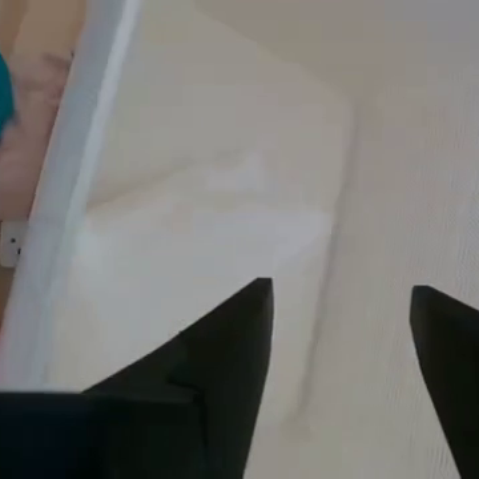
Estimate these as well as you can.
**Suppose someone pokes the pink garment @ [40, 73] so it slides right in the picture; does it go away from the centre or toward the centre of the frame?**
Toward the centre

**To shove the white bin @ [321, 144] toward the middle of the image, which side of it do you press on, right or left?**
Right

